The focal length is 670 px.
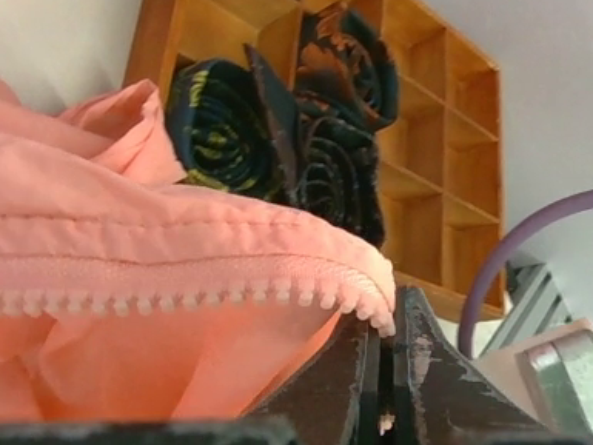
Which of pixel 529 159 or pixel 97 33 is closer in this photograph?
pixel 97 33

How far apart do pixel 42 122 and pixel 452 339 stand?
38.7cm

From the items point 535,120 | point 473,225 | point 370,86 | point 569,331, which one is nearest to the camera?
point 569,331

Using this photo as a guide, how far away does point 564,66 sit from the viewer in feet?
2.011

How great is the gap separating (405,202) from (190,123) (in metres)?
0.243

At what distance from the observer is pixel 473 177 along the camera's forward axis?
0.609m

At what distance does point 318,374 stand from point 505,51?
61.7 cm

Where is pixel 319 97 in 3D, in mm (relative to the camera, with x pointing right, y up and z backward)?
(17, 84, -451)

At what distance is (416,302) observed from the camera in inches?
5.06

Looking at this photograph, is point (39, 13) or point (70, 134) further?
point (39, 13)

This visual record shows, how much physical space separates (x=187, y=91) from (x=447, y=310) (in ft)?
0.947

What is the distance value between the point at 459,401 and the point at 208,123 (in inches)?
12.87

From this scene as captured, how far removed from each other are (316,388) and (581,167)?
63.4 centimetres

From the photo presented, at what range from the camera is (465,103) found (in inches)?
25.23

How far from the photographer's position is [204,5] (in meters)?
0.470

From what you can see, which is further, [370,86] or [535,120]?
[535,120]

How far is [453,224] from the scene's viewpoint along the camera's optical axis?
0.590 metres

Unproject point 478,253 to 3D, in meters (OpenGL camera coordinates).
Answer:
(0.167, -0.028, -0.592)

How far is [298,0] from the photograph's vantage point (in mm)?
471

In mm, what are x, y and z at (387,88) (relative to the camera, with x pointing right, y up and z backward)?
(68, 99, -487)

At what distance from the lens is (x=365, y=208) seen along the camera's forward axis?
1.474 ft

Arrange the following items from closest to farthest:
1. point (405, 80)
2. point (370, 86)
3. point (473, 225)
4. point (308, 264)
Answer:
point (308, 264) → point (370, 86) → point (405, 80) → point (473, 225)

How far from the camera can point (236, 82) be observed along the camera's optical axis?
0.404 meters
